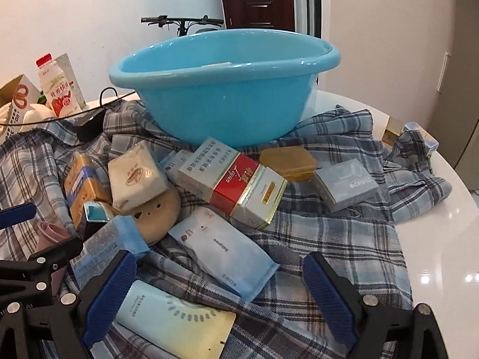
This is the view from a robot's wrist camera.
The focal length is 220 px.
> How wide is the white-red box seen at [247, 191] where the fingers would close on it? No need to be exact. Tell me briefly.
58 mm or so.
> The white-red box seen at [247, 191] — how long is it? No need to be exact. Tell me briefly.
About 88 mm, I think.
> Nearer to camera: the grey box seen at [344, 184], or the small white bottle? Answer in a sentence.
The closer one is the grey box.
